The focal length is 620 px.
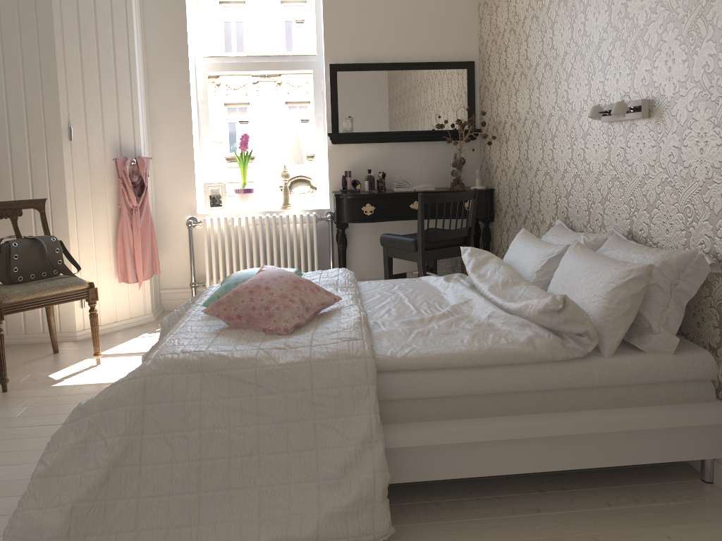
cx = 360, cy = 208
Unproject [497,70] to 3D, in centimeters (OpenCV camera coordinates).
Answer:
(90, -91, 412)

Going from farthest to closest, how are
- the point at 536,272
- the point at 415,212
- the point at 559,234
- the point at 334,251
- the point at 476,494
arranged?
1. the point at 334,251
2. the point at 415,212
3. the point at 559,234
4. the point at 536,272
5. the point at 476,494

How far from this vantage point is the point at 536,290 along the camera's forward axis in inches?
92.2

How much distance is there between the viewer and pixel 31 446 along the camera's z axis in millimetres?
2417

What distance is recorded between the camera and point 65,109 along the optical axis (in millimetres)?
3724

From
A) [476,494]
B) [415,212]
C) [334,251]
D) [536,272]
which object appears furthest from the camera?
[334,251]

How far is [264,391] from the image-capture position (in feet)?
5.92

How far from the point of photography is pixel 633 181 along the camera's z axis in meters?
2.46

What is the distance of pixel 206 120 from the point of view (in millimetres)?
4649

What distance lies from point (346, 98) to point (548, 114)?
164 cm

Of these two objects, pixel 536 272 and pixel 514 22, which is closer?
pixel 536 272

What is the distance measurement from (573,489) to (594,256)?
78cm

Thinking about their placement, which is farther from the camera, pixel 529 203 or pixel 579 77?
pixel 529 203

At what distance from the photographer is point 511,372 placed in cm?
193

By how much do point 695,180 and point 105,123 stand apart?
10.9ft

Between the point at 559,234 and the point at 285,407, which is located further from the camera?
the point at 559,234

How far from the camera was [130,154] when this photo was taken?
4052mm

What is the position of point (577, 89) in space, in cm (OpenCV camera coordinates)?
(102, -56, 292)

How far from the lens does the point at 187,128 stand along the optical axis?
4.41 metres

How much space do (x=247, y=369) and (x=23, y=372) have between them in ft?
6.79

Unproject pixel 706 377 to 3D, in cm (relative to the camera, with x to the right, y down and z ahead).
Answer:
(110, 54, 199)

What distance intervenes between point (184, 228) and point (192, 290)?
17.6 inches

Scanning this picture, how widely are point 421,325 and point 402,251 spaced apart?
1548mm
